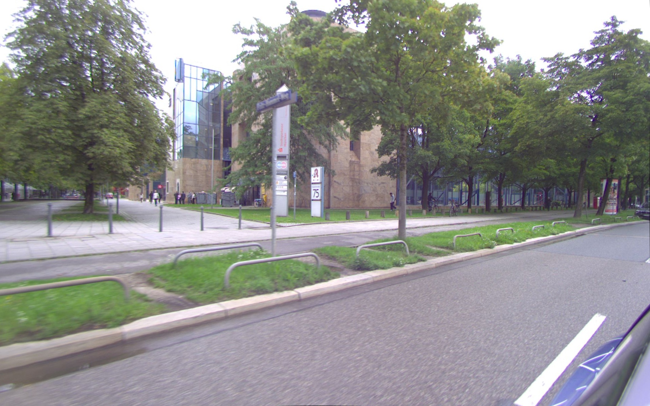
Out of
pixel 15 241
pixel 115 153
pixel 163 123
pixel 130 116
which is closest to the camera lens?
pixel 15 241

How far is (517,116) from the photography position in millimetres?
24215

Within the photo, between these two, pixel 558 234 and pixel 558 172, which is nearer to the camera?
pixel 558 234

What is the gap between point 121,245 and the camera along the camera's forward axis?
8092 millimetres

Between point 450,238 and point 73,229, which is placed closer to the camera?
point 450,238

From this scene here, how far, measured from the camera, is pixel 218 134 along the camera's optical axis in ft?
160

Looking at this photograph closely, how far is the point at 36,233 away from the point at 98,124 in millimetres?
7290

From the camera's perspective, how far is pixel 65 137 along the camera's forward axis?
50.5 feet

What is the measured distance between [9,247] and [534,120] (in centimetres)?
2783

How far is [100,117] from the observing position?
51.5ft

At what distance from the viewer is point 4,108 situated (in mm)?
15623

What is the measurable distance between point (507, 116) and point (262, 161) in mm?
22382

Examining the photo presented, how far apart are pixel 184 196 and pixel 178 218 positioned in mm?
25866

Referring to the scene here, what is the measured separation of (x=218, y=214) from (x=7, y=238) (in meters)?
13.5

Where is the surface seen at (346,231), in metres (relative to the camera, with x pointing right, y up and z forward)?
(0.97, -1.16, 12.48)

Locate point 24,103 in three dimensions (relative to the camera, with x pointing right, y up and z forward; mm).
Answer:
(-13853, 4335, 15723)

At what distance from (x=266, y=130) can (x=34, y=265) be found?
20.1m

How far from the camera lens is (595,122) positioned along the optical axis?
21.8 metres

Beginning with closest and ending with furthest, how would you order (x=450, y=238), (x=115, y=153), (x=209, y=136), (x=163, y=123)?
1. (x=450, y=238)
2. (x=115, y=153)
3. (x=163, y=123)
4. (x=209, y=136)

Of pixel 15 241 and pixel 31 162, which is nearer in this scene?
pixel 15 241

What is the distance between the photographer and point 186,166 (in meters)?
46.2

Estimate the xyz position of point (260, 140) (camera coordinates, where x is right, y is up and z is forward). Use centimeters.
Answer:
(-437, 407, 2443)

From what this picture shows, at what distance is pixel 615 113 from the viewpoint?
20.5m
